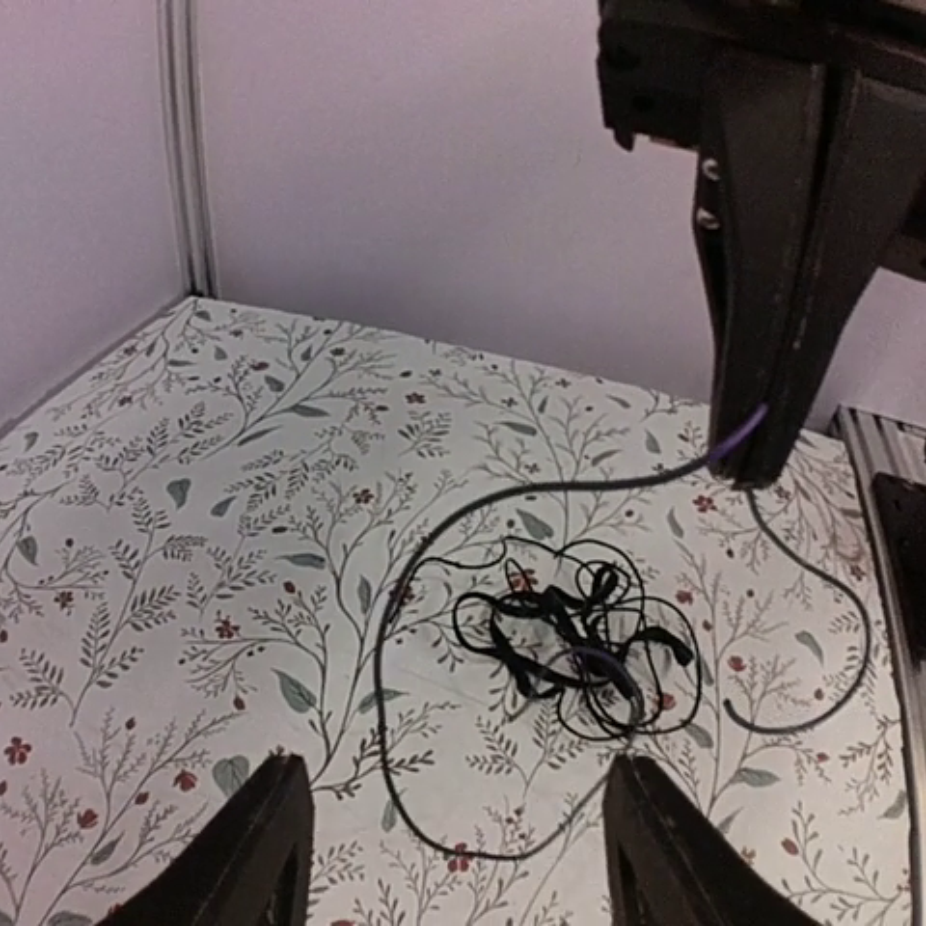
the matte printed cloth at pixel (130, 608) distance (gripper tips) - 33.2 centimetres
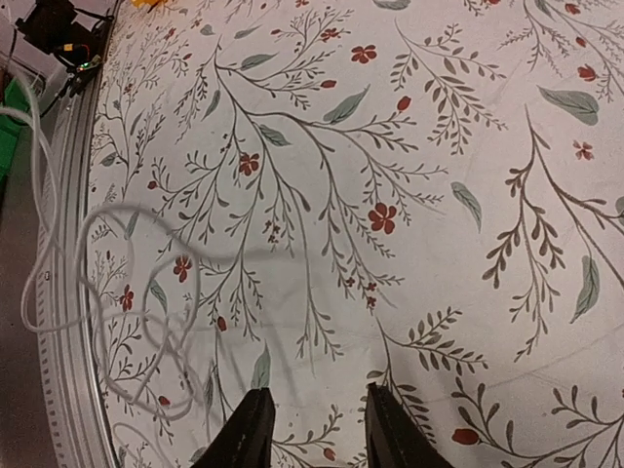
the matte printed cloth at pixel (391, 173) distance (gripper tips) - 10.5 centimetres
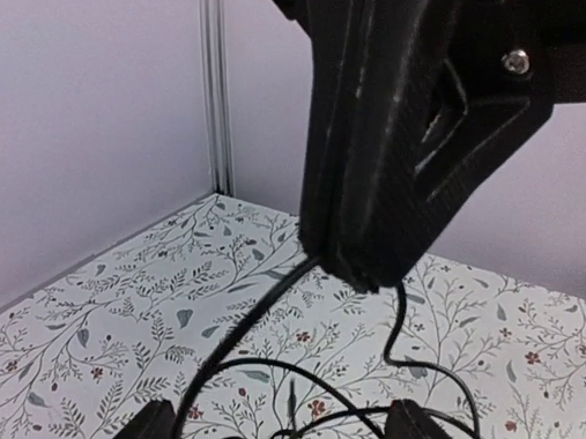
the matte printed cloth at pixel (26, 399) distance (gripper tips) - 34.5 centimetres
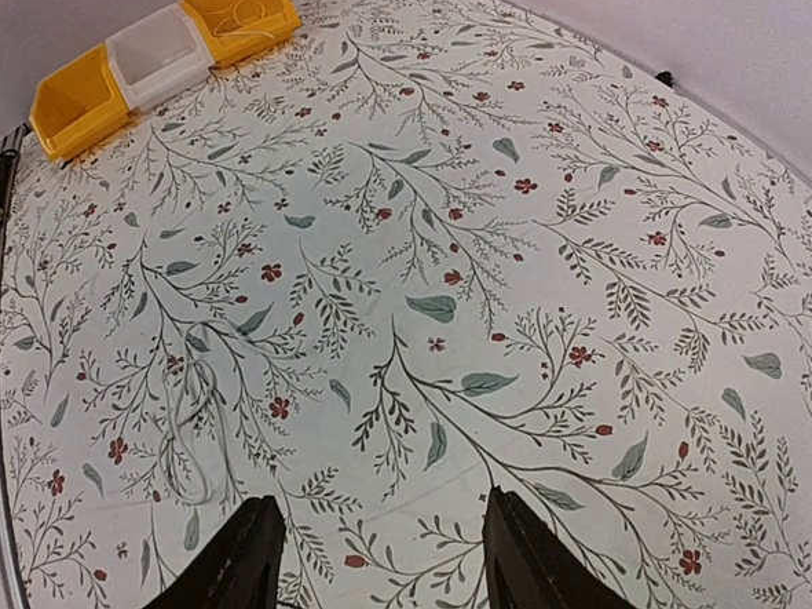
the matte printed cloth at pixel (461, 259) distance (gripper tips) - 23.5 centimetres
